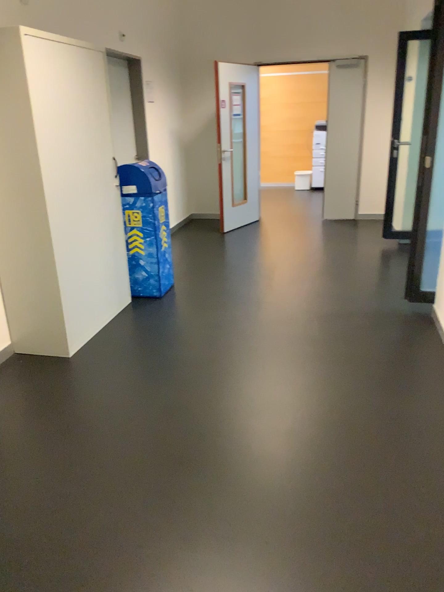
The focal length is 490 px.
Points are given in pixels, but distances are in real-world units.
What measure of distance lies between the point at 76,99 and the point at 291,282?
7.49 ft

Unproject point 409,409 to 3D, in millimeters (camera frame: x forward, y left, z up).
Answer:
(2455, -945, -601)

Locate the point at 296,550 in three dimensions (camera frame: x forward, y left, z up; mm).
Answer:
(1693, -259, -903)

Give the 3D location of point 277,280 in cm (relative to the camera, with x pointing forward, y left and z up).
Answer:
(439, -51, 9)

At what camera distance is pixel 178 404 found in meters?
2.57

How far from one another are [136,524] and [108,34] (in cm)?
412

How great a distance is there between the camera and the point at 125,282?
3928 millimetres

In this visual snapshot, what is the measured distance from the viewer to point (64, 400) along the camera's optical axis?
2652 mm

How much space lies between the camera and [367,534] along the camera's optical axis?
175cm

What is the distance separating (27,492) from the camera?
1991 mm

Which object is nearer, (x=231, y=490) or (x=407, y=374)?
(x=231, y=490)

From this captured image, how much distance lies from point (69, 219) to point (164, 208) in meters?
1.14

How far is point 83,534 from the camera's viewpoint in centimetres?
178

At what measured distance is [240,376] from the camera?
2.82 m

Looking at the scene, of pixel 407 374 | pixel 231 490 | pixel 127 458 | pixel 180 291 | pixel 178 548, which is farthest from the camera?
pixel 180 291

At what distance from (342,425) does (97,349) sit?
65.8 inches

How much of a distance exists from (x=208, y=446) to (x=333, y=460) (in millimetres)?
558

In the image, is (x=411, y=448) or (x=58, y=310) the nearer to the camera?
(x=411, y=448)

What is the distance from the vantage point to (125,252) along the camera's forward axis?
398 cm

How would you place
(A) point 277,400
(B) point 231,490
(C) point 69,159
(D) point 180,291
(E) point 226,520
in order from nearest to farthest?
(E) point 226,520 < (B) point 231,490 < (A) point 277,400 < (C) point 69,159 < (D) point 180,291

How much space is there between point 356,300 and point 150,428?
210 centimetres

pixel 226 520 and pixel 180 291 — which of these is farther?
pixel 180 291

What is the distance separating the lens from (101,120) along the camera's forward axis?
3297 millimetres
